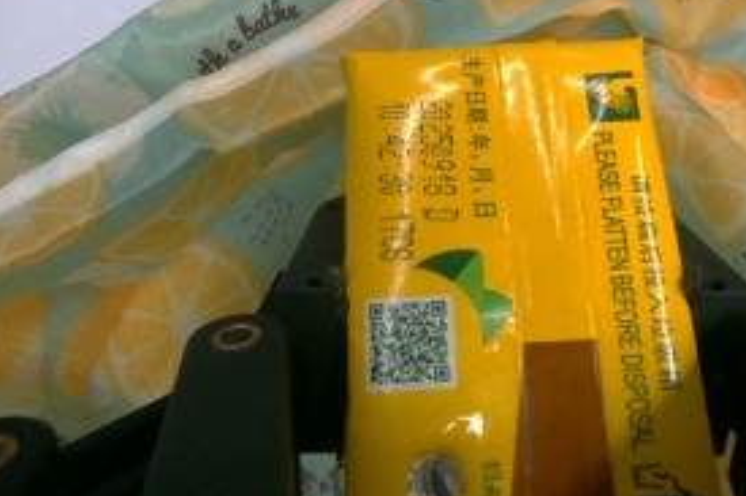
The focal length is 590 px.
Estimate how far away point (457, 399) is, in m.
0.069
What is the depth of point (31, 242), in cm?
11.1
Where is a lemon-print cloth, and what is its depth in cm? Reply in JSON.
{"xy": [82, 223], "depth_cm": 11.1}
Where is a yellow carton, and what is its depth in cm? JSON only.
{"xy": [530, 421], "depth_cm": 6.8}
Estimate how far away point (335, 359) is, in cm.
7.5
